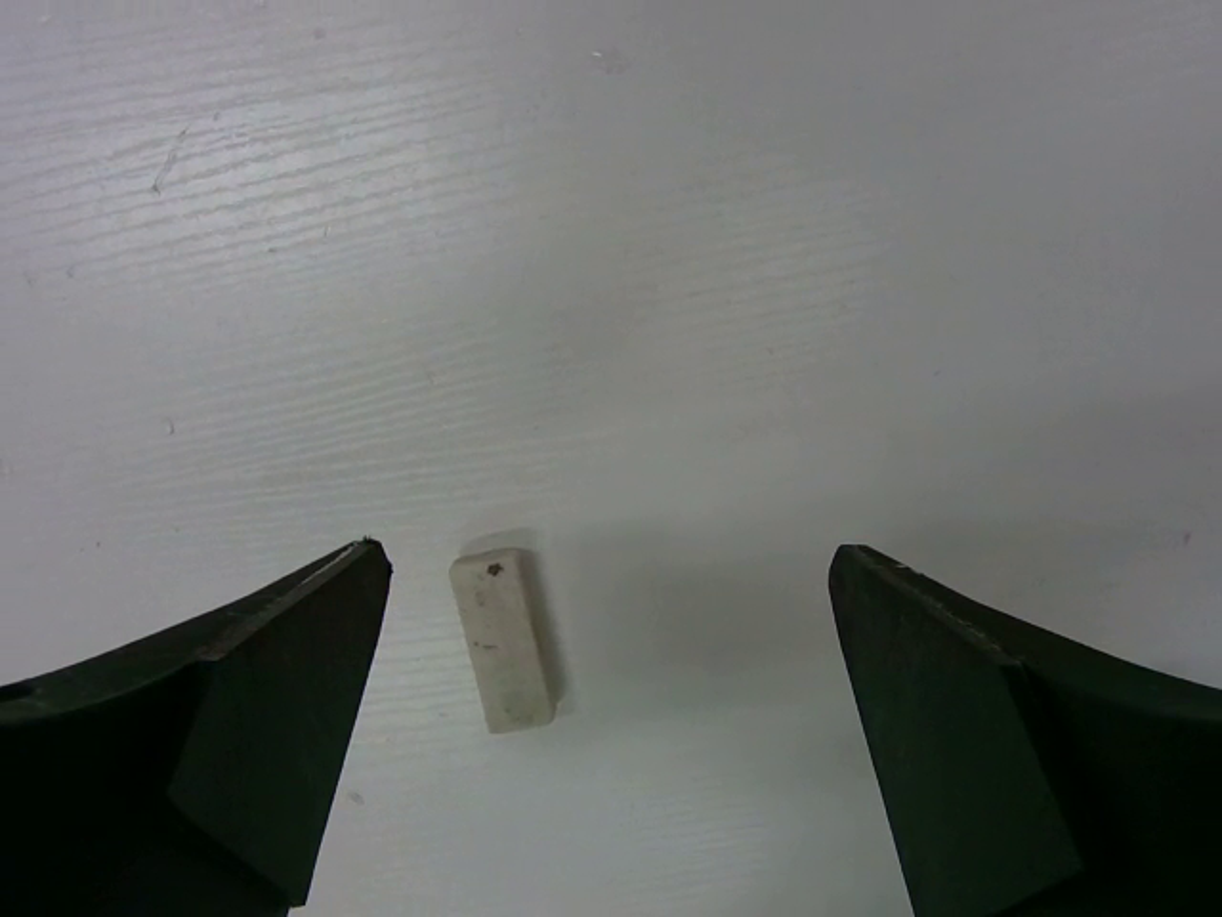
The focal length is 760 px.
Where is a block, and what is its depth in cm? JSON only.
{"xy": [506, 642], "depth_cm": 21.9}
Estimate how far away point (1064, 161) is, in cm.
20.3
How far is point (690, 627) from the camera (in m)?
0.228
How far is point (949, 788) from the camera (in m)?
0.095
